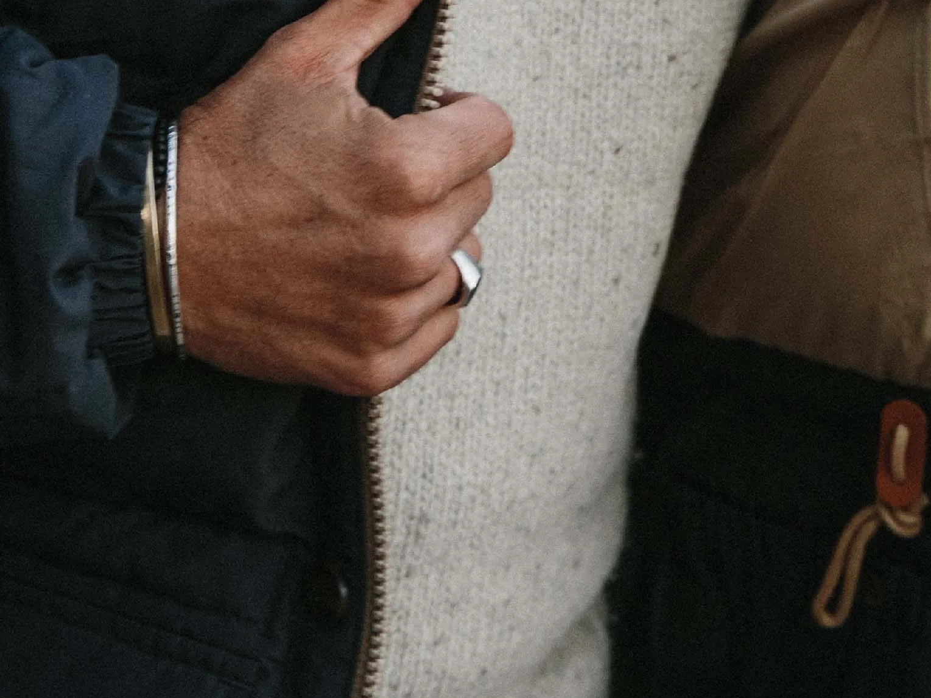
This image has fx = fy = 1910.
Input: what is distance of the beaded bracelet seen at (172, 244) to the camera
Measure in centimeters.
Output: 54.0cm
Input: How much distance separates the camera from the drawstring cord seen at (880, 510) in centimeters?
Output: 66.4cm
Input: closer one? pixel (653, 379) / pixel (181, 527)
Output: Pixel (181, 527)
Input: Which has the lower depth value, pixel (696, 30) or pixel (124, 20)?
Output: Pixel (124, 20)
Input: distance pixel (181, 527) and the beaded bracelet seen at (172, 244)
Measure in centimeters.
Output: 10.1cm
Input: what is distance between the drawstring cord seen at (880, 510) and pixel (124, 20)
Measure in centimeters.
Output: 30.9cm
